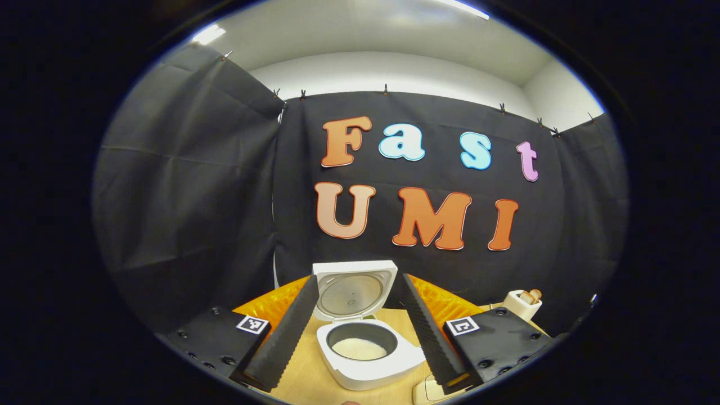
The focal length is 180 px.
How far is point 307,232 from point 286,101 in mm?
987

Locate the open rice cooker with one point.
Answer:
(365, 352)

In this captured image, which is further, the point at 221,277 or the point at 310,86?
the point at 310,86

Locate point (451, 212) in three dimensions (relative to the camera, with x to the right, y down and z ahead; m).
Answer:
(0.438, 0.045, 0.768)

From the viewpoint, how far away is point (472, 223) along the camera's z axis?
0.748 metres

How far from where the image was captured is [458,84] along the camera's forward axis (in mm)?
841

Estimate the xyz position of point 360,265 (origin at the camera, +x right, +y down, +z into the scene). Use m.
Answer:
(0.003, 0.174, 0.428)

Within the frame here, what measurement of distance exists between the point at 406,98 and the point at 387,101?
0.117m

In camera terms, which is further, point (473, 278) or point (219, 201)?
point (473, 278)

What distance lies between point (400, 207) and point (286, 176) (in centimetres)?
64.3

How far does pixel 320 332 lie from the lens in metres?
0.370

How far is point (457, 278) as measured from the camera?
2.440ft

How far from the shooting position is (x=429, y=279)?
0.773m

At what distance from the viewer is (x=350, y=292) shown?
0.418 m

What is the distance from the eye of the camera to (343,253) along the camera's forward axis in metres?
0.866

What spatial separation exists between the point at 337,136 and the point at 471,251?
97.0cm

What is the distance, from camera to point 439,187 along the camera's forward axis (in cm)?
79.0

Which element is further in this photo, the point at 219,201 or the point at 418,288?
the point at 219,201
